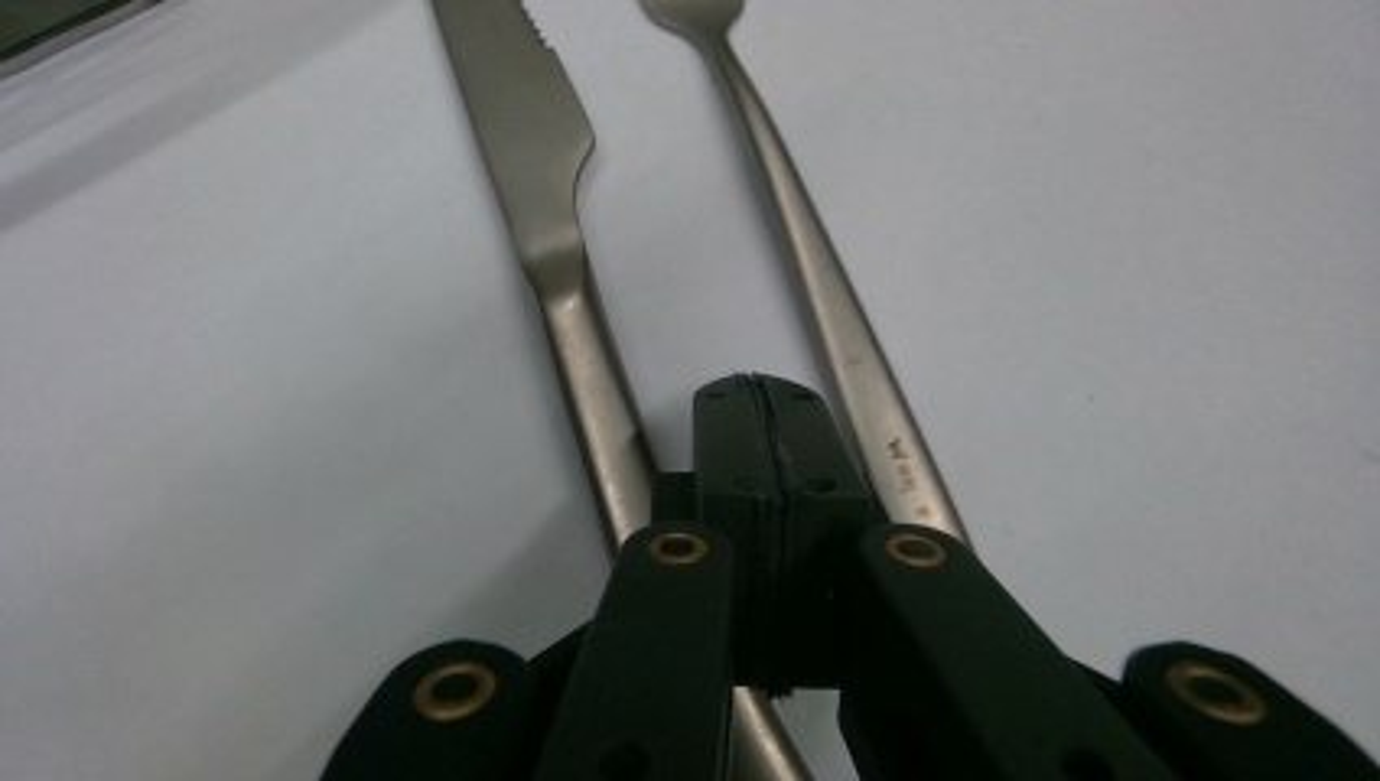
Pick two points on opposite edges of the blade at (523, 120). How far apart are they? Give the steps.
Physical size ≈ 2.1 cm
Edge pixels: (476, 138), (577, 101)
Apparent size = √((577 − 476)² + (138 − 101)²) = 108 px
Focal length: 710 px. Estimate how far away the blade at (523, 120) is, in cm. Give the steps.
Distance = focal length × physical size ÷ apparent size = 710 × 2.1 ÷ 108 = 13.8 cm
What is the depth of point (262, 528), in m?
0.107
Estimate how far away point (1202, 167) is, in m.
0.151
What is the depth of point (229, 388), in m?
0.114
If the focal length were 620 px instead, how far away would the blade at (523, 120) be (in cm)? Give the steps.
Distance = focal length × physical size ÷ apparent size = 620 × 2.1 ÷ 108 = 12.1 cm
